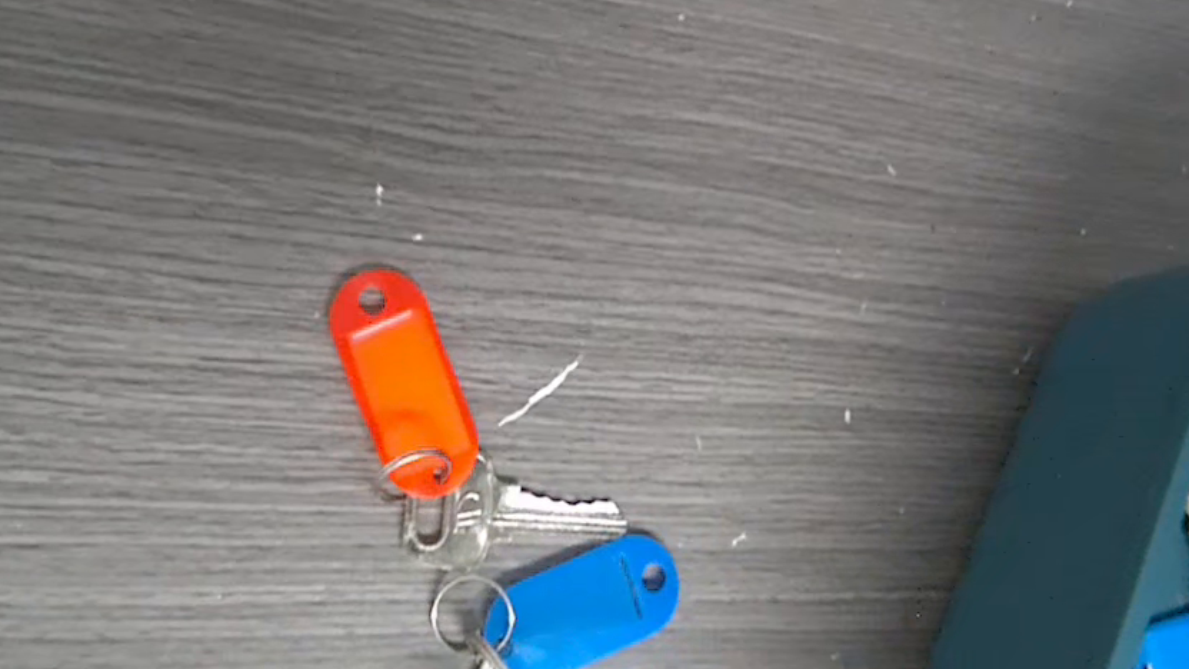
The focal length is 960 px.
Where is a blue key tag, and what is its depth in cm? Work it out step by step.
Pixel: (596, 599)
Opposite edges: (503, 646), (676, 567)
Size in the image = sqrt((676 - 503)^2 + (646 - 567)^2) = 190 px
Actual size: about 4.6 cm
Distance from the camera = focal length * actual size / size in the image = 960 * 4.6 / 190 = 23.2 cm
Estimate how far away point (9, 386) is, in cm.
19.1
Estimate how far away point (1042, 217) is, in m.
0.273
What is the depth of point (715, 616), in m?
0.235
